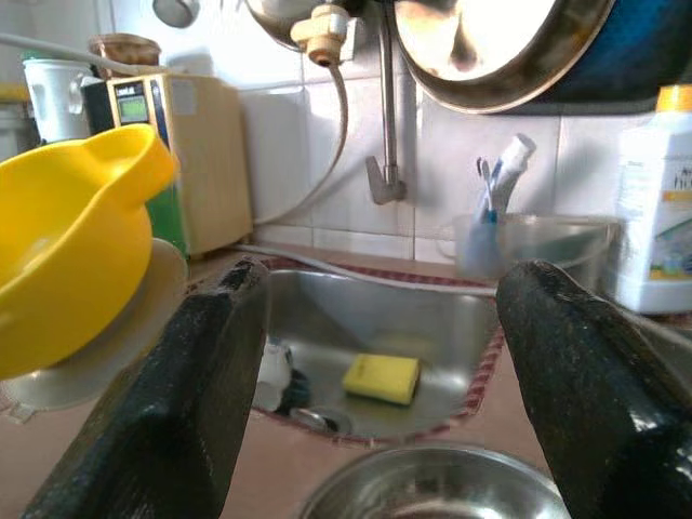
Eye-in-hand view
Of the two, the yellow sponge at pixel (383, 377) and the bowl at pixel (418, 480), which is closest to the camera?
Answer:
Pretty sure it's the bowl.
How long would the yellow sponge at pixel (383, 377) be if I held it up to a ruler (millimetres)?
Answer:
I make the yellow sponge at pixel (383, 377) about 94 mm.
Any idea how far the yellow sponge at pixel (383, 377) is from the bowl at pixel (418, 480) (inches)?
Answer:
approx 14.7 in
